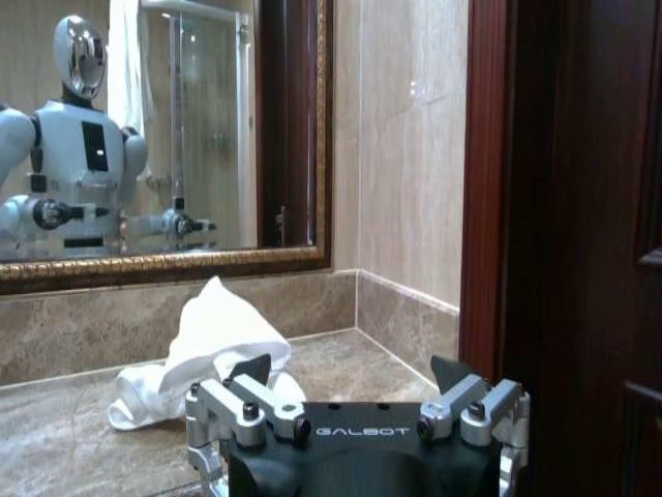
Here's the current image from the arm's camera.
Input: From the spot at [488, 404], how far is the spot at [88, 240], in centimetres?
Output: 138.4 cm.
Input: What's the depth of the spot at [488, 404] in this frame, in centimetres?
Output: 13.5 cm.
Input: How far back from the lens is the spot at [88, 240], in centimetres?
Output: 117.3 cm.
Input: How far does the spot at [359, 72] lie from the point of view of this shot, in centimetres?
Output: 85.4 cm.
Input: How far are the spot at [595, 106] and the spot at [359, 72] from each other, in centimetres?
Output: 52.6 cm.
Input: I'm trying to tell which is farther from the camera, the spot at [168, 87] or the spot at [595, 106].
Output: The spot at [168, 87].
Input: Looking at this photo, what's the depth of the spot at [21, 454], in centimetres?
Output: 45.3 cm.
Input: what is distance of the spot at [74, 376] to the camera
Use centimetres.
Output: 62.6 cm.
